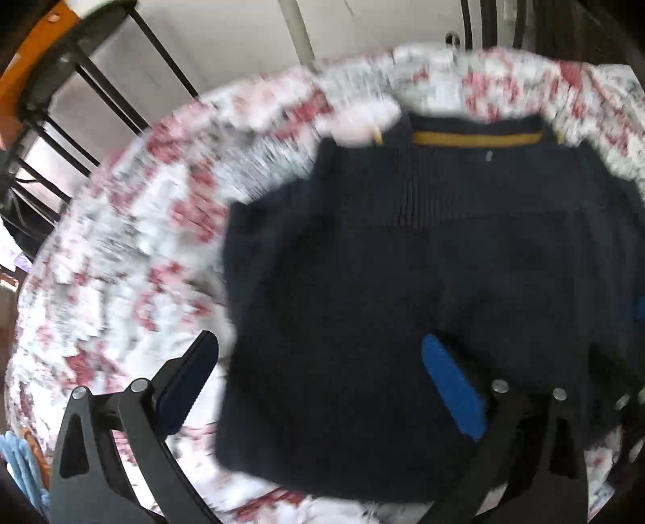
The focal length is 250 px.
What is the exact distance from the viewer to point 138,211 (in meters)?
0.20

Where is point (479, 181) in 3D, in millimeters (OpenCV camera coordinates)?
(99, -52, 123)

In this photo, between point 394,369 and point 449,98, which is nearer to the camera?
point 394,369

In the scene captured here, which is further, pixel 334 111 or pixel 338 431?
pixel 334 111

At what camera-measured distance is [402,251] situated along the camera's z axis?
0.13m

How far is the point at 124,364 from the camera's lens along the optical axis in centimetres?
15.4

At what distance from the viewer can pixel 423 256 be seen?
4.80 inches

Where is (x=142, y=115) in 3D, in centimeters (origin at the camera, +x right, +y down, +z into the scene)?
(-54.7, -46.1, 51.2)

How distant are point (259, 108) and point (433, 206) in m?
0.18

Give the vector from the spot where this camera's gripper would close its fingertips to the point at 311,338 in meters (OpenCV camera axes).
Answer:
(-0.003, 0.001, -0.011)

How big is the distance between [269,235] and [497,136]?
6.89 inches

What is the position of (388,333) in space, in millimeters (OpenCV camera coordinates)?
(33, 33, 112)

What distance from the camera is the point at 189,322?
146 mm

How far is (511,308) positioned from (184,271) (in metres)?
0.20

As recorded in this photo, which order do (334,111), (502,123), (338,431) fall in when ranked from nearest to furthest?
(338,431)
(502,123)
(334,111)

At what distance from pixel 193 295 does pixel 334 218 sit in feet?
0.35

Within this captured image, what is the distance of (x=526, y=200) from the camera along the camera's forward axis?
0.11 meters

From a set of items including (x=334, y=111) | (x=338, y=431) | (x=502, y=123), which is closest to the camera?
(x=338, y=431)

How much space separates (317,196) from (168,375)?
0.12 metres

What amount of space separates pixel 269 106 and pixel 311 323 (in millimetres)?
192

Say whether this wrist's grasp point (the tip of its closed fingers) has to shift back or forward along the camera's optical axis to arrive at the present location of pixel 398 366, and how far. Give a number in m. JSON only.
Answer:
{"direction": "back", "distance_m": 0.025}

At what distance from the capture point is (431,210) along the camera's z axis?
12.6cm

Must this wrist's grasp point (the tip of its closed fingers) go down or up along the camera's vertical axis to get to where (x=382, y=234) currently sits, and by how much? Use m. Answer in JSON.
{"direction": "up", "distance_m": 0.051}

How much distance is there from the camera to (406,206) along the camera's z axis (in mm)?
130

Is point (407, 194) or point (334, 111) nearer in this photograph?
point (407, 194)

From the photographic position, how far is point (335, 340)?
0.12m

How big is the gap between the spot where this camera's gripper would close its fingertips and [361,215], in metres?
0.07
